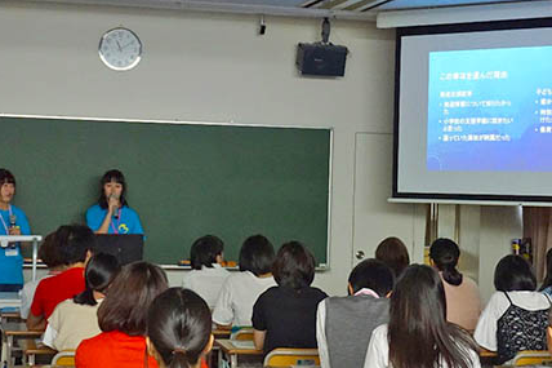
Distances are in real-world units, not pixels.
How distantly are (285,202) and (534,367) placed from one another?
465 cm

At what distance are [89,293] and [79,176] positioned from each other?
4.26m

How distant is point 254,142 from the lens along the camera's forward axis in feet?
31.1

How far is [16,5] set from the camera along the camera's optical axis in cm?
897

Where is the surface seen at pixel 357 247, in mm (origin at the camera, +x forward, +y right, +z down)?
(9710, 750, 579)

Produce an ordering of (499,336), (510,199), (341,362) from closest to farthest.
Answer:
(341,362)
(499,336)
(510,199)

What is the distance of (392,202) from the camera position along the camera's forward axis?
30.7ft

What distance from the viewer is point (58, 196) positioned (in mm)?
9020

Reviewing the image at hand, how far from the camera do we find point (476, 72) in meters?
8.71

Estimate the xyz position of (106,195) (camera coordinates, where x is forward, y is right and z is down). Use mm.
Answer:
(8941, -1423, 97)

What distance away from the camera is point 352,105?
381 inches

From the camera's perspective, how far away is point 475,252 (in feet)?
34.0

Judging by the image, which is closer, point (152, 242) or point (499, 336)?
point (499, 336)

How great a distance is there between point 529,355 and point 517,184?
3.50 meters

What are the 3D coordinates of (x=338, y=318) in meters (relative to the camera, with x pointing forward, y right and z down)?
(4.80, 0.28, 0.61)

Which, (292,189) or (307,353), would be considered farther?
(292,189)

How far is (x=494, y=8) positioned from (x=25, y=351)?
4981 mm

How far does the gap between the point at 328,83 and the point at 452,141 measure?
140cm

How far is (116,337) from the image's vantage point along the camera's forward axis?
3.63 m

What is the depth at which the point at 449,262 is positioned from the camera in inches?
259

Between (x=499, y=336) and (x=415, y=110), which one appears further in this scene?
(x=415, y=110)

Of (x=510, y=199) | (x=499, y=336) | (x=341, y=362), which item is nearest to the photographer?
(x=341, y=362)

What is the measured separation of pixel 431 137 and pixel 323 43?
4.42 ft
